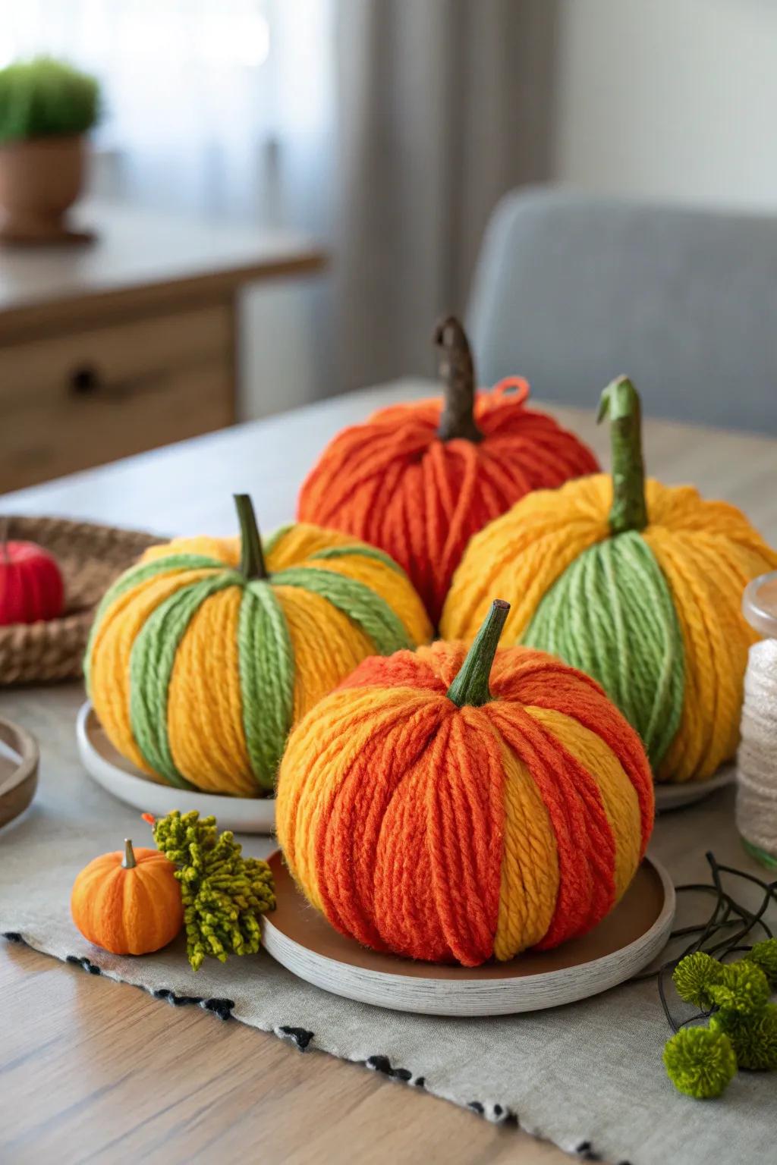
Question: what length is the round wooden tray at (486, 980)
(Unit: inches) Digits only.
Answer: 6.3

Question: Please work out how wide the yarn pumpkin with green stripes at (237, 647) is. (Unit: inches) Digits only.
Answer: 6.1

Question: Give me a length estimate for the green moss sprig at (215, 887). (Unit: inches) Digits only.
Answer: 2.7

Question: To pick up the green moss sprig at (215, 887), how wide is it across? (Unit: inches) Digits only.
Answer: 1.5

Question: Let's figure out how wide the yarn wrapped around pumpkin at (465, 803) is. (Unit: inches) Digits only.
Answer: 6.0

